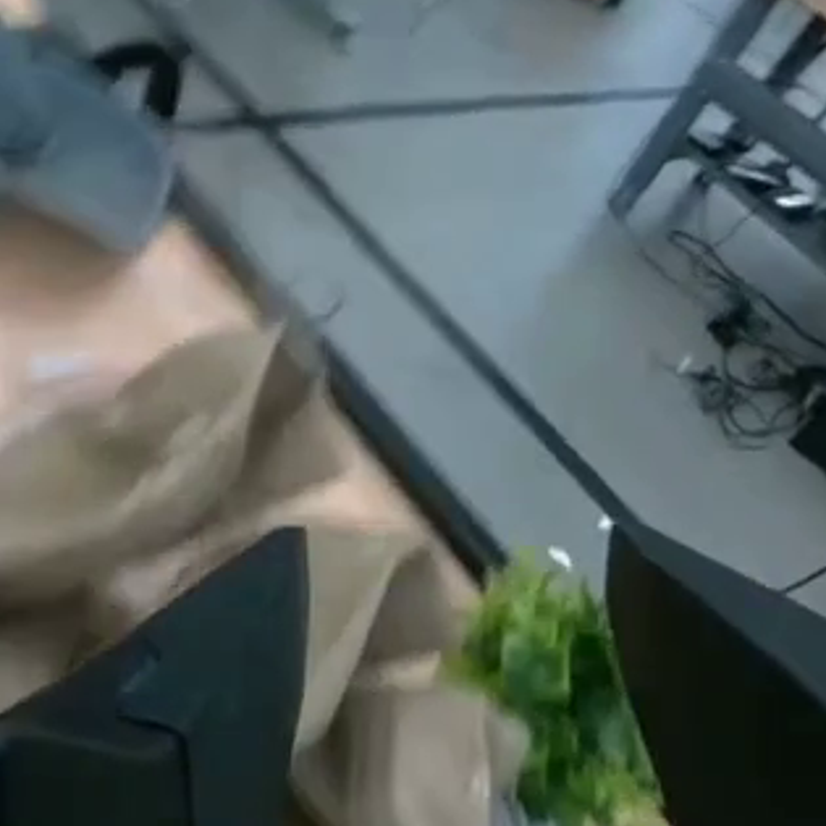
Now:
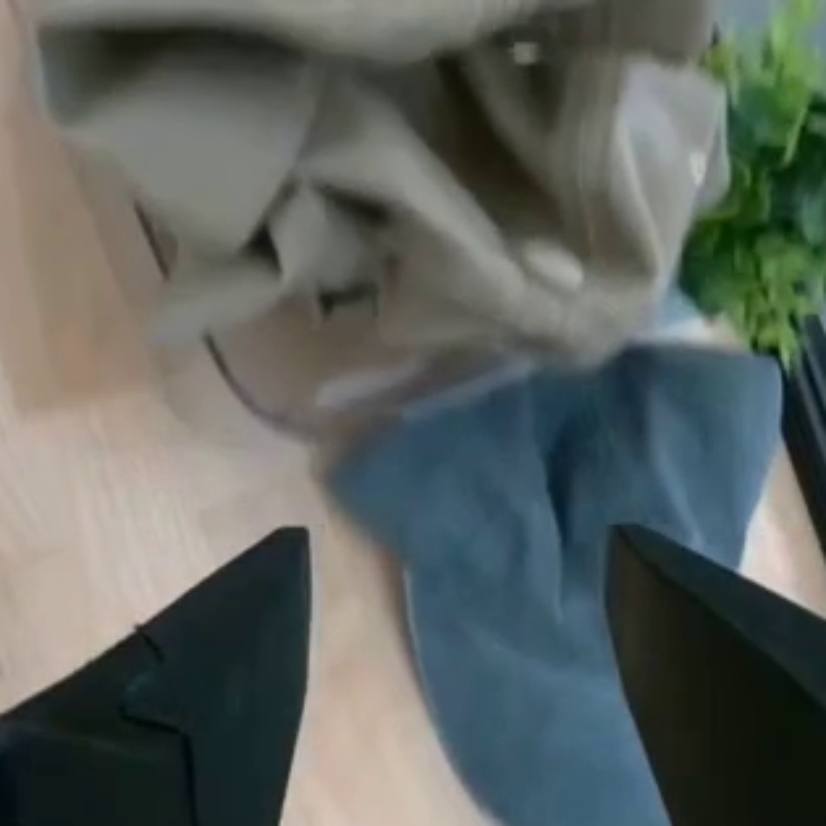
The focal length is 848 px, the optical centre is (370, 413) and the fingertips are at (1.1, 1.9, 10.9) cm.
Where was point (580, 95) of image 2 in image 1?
[365, 768]
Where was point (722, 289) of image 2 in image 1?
[567, 811]
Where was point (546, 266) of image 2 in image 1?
out of view
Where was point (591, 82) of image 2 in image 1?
[369, 760]
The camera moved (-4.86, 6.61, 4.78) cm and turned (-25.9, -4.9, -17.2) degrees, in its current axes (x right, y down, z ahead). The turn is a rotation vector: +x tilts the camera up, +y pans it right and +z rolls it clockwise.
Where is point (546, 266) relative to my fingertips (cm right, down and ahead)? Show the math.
In image 1: out of view, so can't triangulate
Estimated depth ~ 19.3 cm
Right of the camera = (x - centre x) * depth / focal length = (546 - 370) * 19.3 / 848 = 4.0 cm
Down from the camera = (y - centre y) * depth / focal length = (266 - 413) * 19.3 / 848 = -3.3 cm
Offset = (right, down, depth) - fingertips = (4.0, -3.3, 19.3) - (1.1, 1.9, 10.9) = (2.9, -5.2, 8.4) cm
Between the fingers? no
